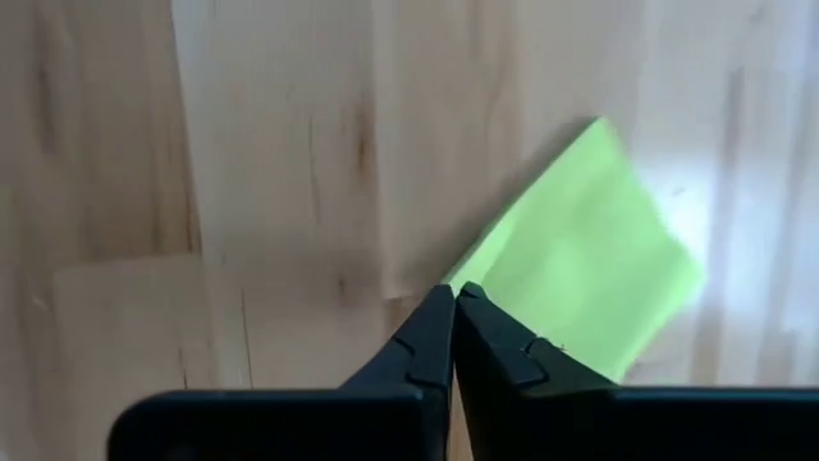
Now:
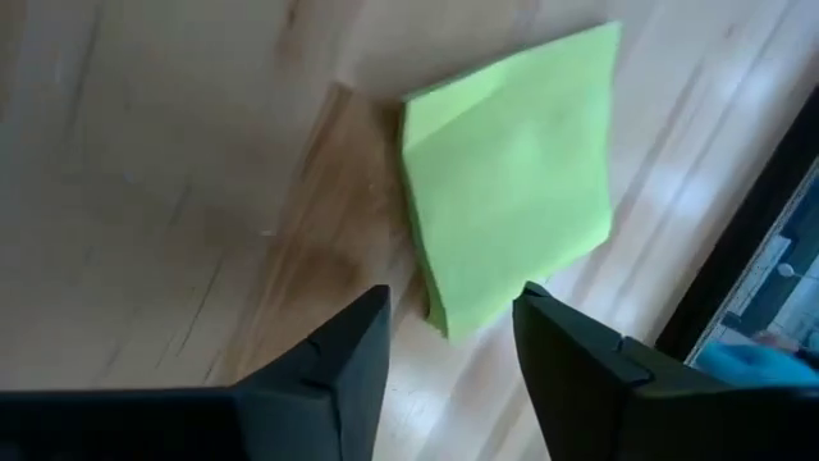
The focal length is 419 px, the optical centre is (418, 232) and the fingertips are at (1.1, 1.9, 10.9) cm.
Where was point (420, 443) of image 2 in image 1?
out of view
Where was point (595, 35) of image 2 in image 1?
[583, 141]
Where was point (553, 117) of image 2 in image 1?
[578, 219]
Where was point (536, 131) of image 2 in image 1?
[571, 237]
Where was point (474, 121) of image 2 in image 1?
[506, 263]
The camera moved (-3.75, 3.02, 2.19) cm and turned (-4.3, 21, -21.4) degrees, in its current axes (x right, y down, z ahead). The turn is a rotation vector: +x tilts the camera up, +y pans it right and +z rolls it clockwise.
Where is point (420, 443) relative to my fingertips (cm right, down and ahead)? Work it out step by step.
In image 1: out of view, so can't triangulate
Depth by eye ≈ 16.2 cm
Right of the camera = (x − centre x) × depth / focal length = (420 − 418) × 16.2 / 419 = 0.1 cm
Down from the camera = (y − centre y) × depth / focal length = (443 − 232) × 16.2 / 419 = 8.2 cm
From the fingertips = (right, down, depth) − fingertips = (0.1, 8.2, 16.2) − (1.1, 1.9, 10.9) = (-1.0, 6.3, 5.3) cm
Between the fingers? no
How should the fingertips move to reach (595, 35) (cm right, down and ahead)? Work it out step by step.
In image 1: (583, 141)
Lens distortion: small
Without the rotation = (583, 141) rotated by (4.3, -21, 21.4) degrees = (451, 152)
Parallax in x = 451 − 595 = -144 px
Pixels from centre = 451 − 418 = 33 px
Depth = (focal length × move right − pixels from centre × move ahead) / parallax = (419 × (-3.75) − 33 × 2.19) / (-144) = (-1571.25 − 72.27) / (-144) = -1643.52 / (-144) = 11.4 cm
Right of the camera = (x − centre x) × depth / focal length = (595 − 418) × 11.4 / 419 = 4.8 cm
Down from the camera = (y − centre y) × depth / focal length = (35 − 232) × 11.4 / 419 = -5.4 cm
From the fingertips = (right, down, depth) − fingertips = (4.8, -5.4, 11.4) − (1.1, 1.9, 10.9) = (3.7, -7.3, 0.5) cm
Between the fingers? no
